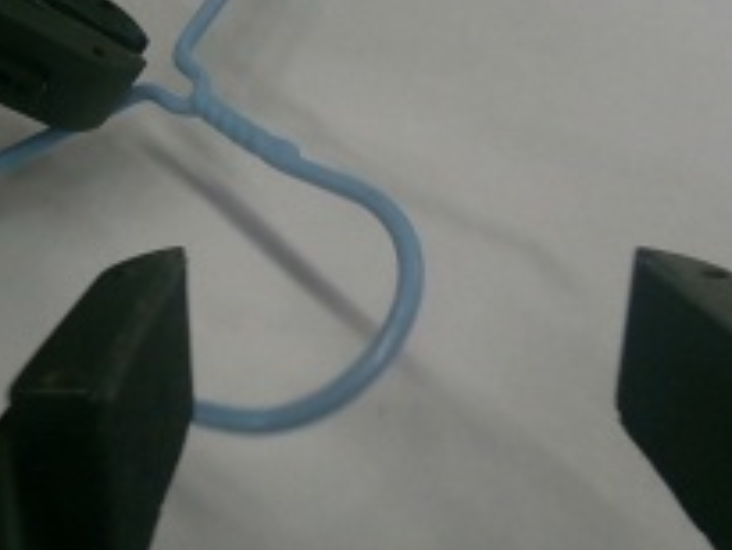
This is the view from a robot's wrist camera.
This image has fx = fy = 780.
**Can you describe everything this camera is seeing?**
A curved blue wire-like piece with a twisted section lies over or just above a pale, whitish surface with soft shadows. Two dark gripper jaws stand open at the lower left and right edges. Another dark, blocky part reaches in from the upper left, next to the blue piece.

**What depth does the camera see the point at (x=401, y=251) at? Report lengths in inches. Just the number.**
7.0

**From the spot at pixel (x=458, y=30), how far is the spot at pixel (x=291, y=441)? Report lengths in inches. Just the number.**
4.4

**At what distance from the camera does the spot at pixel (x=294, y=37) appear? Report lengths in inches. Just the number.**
8.3

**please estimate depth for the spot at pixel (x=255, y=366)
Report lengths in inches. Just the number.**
6.8

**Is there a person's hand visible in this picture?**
No, no hand can be seen.

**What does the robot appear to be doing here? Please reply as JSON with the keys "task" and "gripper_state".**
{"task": "apparently manipulating or getting ready to grasp a bent blue wire-like object", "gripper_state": "open"}

